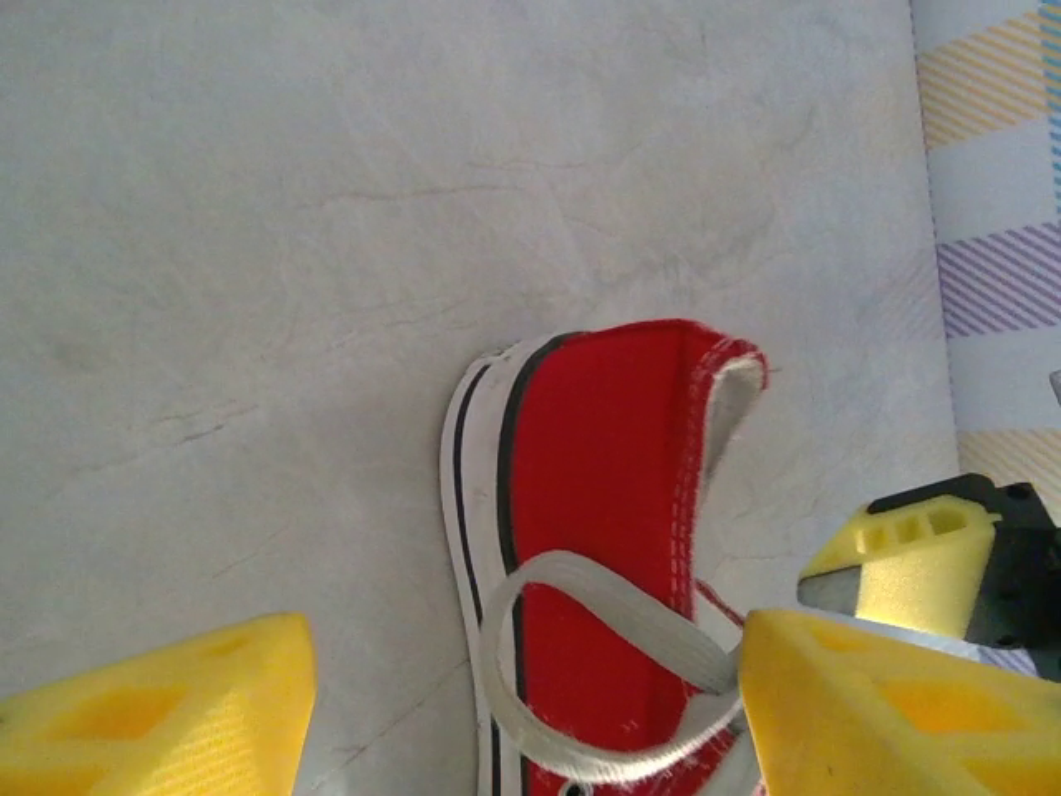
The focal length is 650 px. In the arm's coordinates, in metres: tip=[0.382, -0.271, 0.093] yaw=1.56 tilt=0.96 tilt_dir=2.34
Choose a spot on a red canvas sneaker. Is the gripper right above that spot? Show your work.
Red canvas sneaker: pixel (584, 440)
Where the gripper would land: (298, 599)
Gap right in the image ~ 0.043 m
Gap up in the image ~ 0.034 m
Image right, in the arm's axes = (cos(yaw), sin(yaw)) = (cos(1.56), sin(1.56)) = (0.011, 1.000)
Image up, in the arm's axes = (-sin(yaw), cos(yaw)) = (-1.000, 0.011)
Move = gap right * image right + gap up * image up = 0.043 * (0.011, 1.000) + 0.034 * (-1.000, 0.011) = (-0.034, 0.043) m
New position = tip + move = (0.382, -0.271) + (-0.034, 0.043) = (0.348, -0.228) m
Length of the move = sqrt((-0.034)**2 + 0.043**2) = 0.055 m
Lined up (within 0.02 m)? 0.055 >= 0.02, so no
